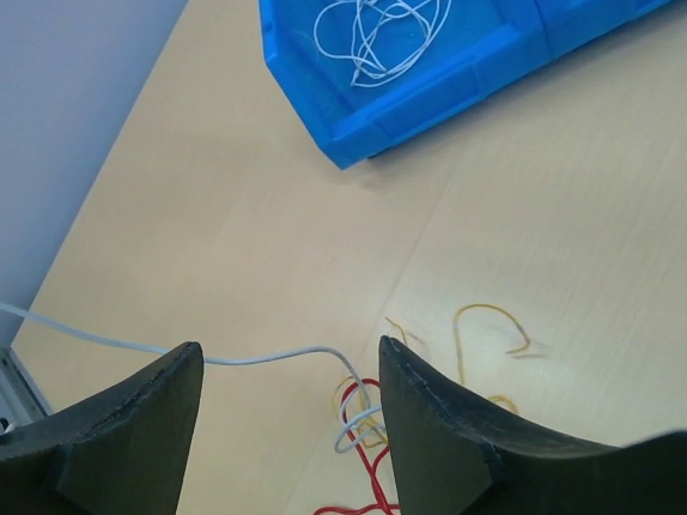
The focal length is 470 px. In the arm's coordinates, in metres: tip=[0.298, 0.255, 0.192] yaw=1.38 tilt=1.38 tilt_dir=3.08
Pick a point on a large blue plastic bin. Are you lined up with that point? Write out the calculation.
Large blue plastic bin: at (493, 40)
Going straight down, the gripper lands at: (466, 427)
Error right in the picture: about 0.073 m
Error up in the picture: about 0.203 m
Picture right, in the arm's axes = (cos(yaw), sin(yaw)) = (cos(1.38), sin(1.38)) = (0.190, 0.982)
Picture up, in the arm's axes = (-sin(yaw), cos(yaw)) = (-0.982, 0.190)
Move = error right * picture right + error up * picture up = 0.073 * (0.190, 0.982) + 0.203 * (-0.982, 0.190) = (-0.185, 0.110) m
Target = tip + move = (0.298, 0.255) + (-0.185, 0.110) = (0.113, 0.365) m
Length of the move = sqrt((-0.185)^2 + 0.110^2) = 0.215 m
Lined up (within 0.02 m)? 0.215 >= 0.02, so no
